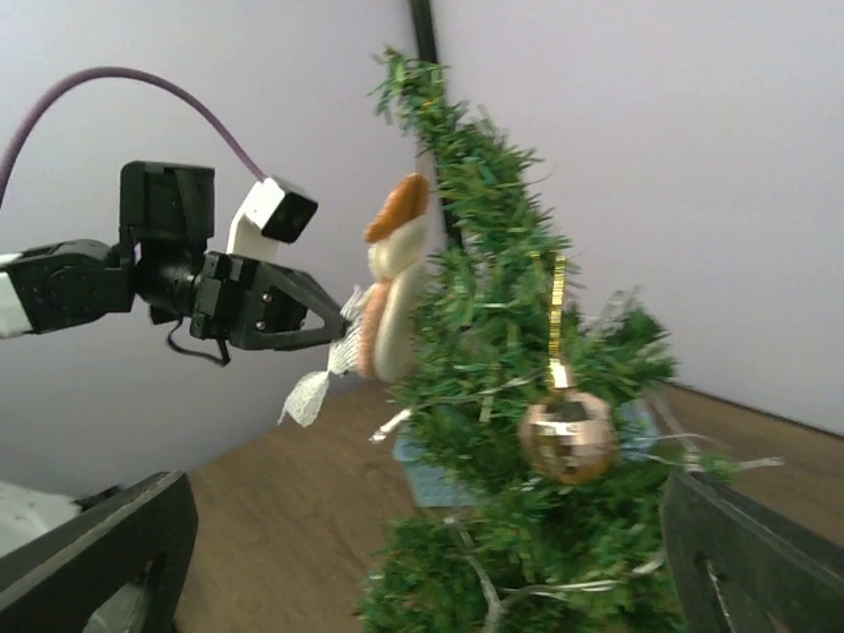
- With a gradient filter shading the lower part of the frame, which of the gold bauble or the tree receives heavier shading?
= the tree
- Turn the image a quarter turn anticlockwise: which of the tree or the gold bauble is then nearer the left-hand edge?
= the gold bauble
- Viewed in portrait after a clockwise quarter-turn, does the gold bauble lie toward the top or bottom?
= bottom
